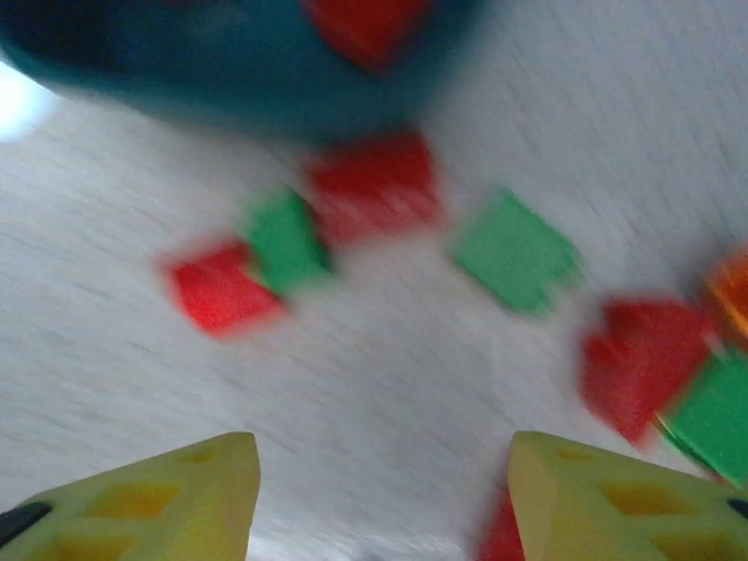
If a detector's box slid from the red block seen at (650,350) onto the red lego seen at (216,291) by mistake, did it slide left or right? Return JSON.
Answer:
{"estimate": "left"}
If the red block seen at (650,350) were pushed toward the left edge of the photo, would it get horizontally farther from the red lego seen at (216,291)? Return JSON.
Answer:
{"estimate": "no"}
